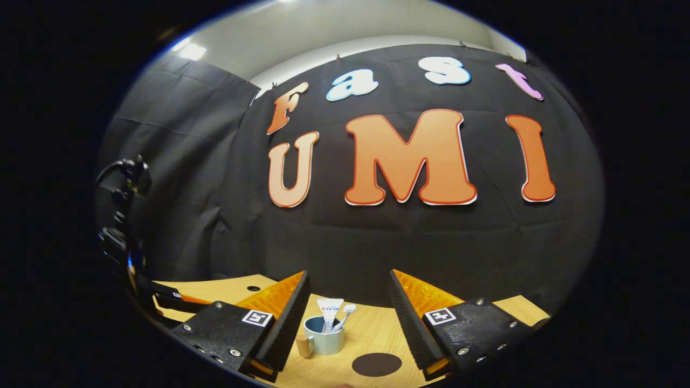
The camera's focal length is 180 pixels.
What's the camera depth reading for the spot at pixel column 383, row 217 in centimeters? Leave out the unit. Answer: 44.7
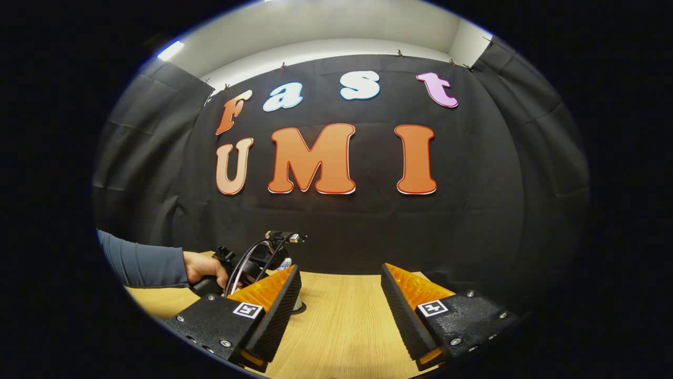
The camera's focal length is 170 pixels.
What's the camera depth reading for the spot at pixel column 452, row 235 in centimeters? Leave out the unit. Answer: 52.0
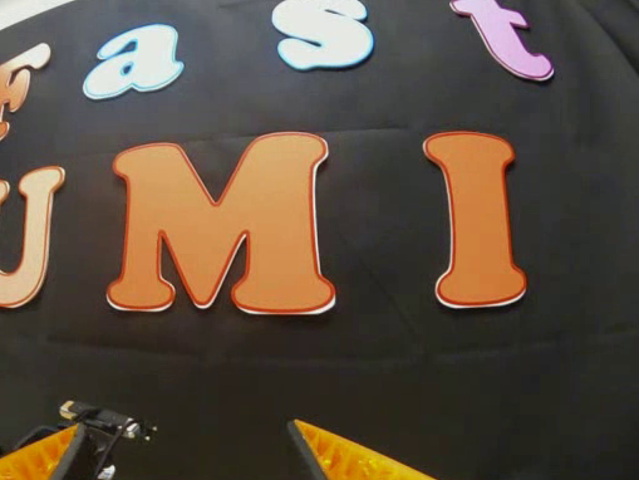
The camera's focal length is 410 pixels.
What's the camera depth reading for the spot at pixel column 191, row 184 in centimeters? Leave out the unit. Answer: 59.2
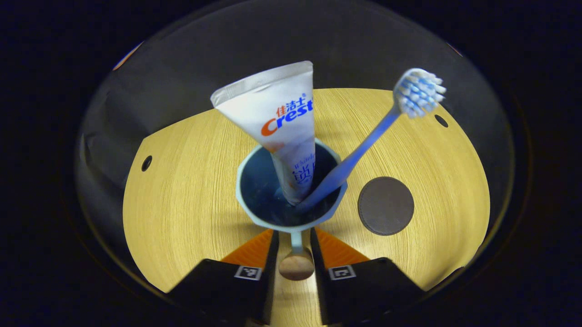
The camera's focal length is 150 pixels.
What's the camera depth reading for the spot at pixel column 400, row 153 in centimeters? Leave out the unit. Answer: 27.0
